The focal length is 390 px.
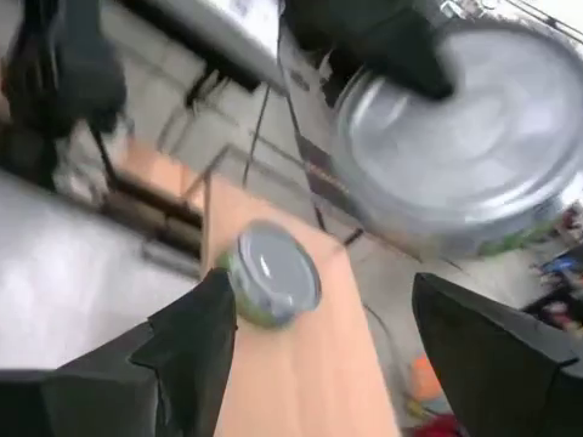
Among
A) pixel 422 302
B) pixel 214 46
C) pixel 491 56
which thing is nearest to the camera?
pixel 422 302

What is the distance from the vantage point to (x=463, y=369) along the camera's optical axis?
0.083 meters

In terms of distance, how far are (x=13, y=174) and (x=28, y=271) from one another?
117 mm

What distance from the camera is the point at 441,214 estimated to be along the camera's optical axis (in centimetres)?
12.3

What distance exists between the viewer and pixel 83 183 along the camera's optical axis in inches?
17.36

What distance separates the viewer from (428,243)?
0.127 meters

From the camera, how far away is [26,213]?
400mm

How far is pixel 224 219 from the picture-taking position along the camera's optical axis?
0.359 m

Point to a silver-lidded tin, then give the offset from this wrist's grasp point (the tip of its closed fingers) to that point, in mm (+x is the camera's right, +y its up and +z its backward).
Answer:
[271, 273], offset (-26, -21, -172)

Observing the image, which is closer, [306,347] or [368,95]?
[368,95]

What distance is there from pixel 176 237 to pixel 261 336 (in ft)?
0.835

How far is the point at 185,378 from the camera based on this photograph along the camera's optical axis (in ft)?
0.228

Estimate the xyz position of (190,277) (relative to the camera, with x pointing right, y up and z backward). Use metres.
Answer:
(-0.129, -0.075, -0.499)

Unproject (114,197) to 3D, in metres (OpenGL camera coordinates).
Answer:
(-0.212, 0.026, -0.471)

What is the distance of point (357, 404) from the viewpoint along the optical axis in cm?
32.1

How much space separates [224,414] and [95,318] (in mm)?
209

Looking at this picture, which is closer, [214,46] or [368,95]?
[368,95]

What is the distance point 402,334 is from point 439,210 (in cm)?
255.8
